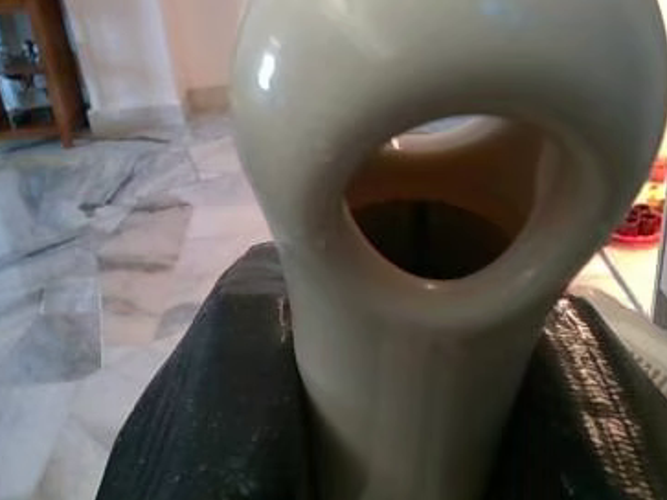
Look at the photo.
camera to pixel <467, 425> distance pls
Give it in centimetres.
6.6 centimeters
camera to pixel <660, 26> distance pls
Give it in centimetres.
6.9 centimeters
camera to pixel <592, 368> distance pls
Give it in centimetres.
7.3 centimeters
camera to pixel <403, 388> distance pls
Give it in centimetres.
6.3 centimeters
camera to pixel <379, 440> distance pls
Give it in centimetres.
6.7 centimeters
